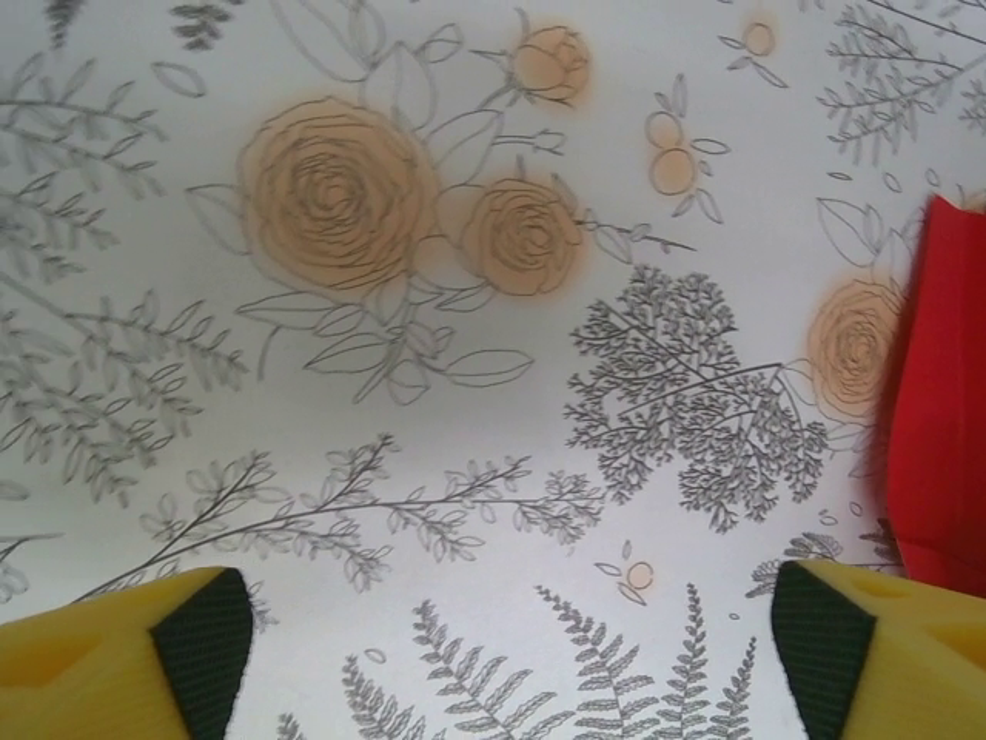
tool tip to the similar rose near x=851, y=338, in tool frame
[A] left by 9.8 cm / up by 0.7 cm / forward by 8.7 cm
[B] right by 9.8 cm / up by 0.7 cm / forward by 8.7 cm
=> [B]
The red paper near x=935, y=461: how far in front of the fingers, along the direction the hand points?
[A] 8.0 cm
[B] 5.3 cm
[C] 2.4 cm
[D] 3.6 cm
=> [A]
Give the horizontal offset in the image from the fingertips to the red paper near x=935, y=461.
[A] left by 13.0 cm
[B] right by 13.0 cm
=> [B]
